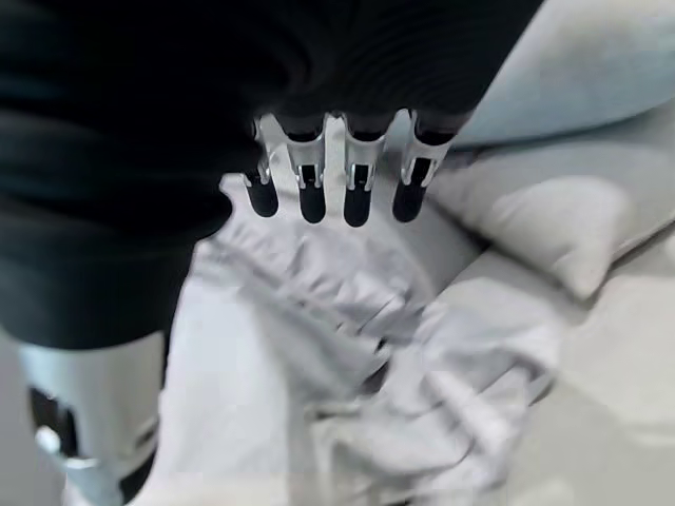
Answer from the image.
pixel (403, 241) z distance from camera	18.6 inches
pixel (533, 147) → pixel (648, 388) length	10.3 inches
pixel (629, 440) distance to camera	8.6 inches
